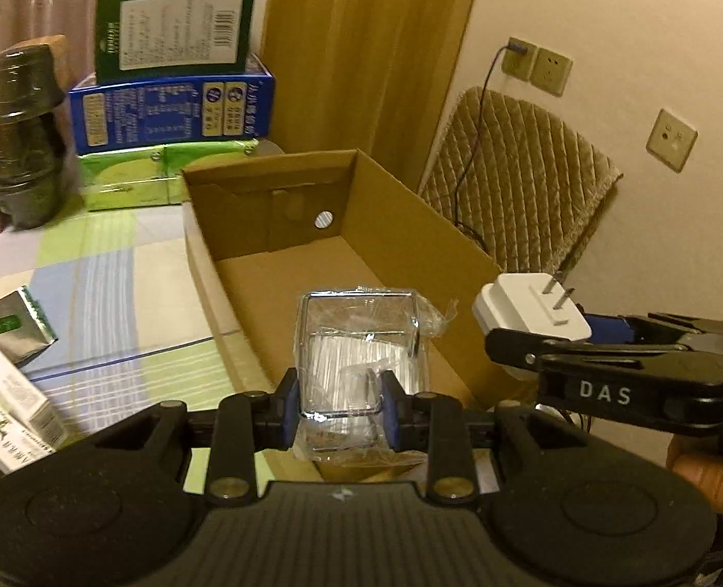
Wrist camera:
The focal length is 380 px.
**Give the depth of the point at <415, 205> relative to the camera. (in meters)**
About 0.376 m.

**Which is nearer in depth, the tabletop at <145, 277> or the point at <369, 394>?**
The point at <369, 394>.

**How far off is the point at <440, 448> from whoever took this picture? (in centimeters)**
About 7.7 cm.

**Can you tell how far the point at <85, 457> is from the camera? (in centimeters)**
About 5.7 cm.

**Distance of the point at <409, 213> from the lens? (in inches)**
About 15.2 in.

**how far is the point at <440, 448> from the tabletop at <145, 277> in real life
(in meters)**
About 0.415 m.

